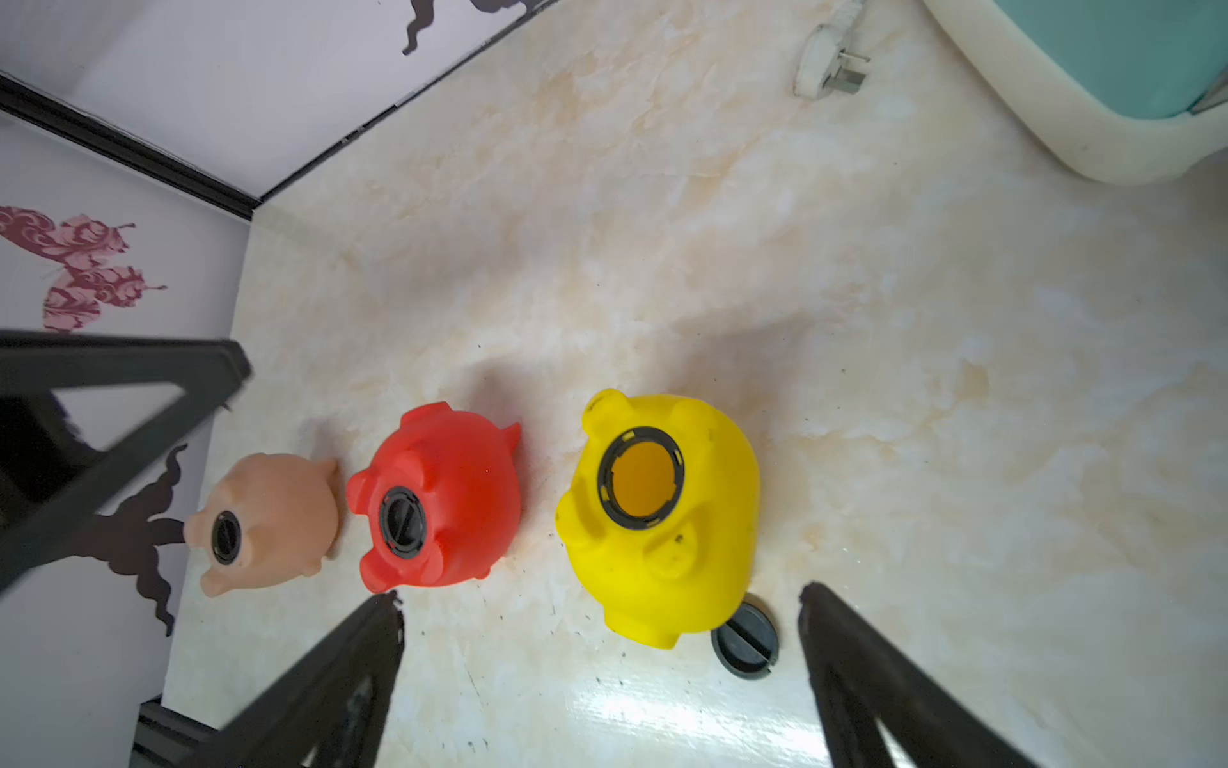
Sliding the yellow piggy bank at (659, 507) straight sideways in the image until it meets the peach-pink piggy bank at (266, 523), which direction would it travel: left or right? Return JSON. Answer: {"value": "left"}
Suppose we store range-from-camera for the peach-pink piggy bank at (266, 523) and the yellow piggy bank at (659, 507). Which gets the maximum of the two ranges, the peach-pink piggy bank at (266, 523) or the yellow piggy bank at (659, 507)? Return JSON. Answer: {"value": "the peach-pink piggy bank"}
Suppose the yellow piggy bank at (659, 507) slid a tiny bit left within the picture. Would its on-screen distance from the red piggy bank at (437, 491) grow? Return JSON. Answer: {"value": "no"}
